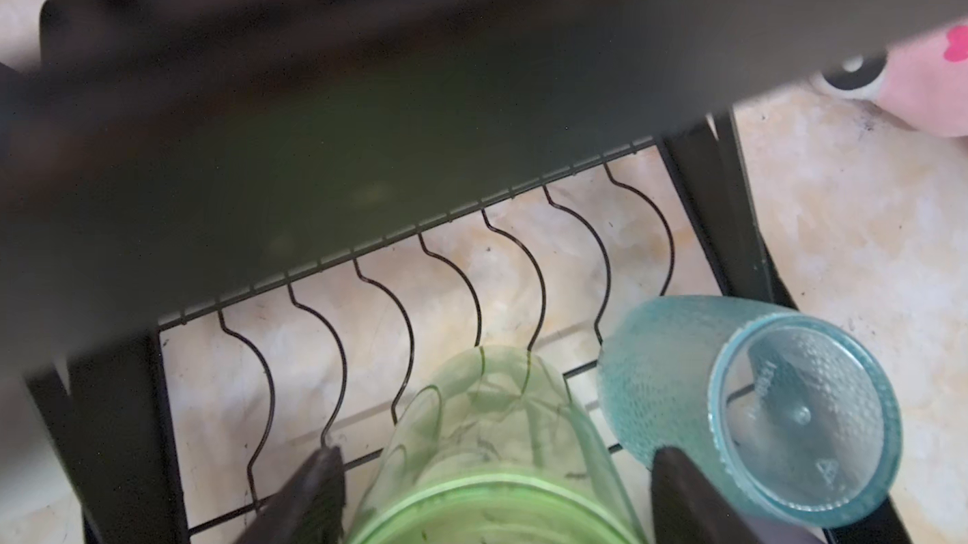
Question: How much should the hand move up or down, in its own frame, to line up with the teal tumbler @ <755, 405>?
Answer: Down 22mm

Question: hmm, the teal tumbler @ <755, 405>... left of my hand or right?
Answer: Right

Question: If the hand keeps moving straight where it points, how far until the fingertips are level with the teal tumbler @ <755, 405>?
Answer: About 37mm

